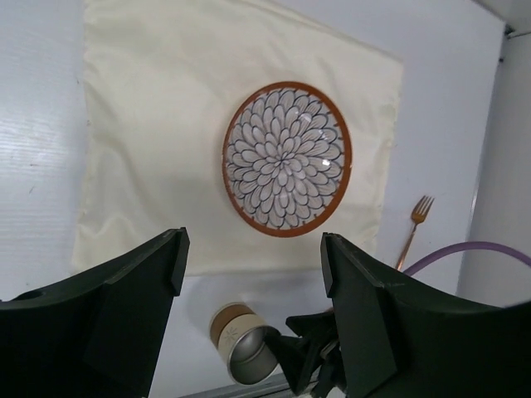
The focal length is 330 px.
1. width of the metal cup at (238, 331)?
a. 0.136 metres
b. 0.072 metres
b. 0.072 metres
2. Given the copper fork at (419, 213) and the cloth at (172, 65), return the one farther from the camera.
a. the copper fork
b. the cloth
a. the copper fork
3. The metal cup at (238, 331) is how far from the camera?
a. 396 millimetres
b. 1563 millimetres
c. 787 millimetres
a. 396 millimetres
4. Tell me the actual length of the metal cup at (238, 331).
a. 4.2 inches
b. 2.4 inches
a. 4.2 inches
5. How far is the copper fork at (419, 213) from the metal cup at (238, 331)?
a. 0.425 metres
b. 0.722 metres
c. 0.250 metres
a. 0.425 metres
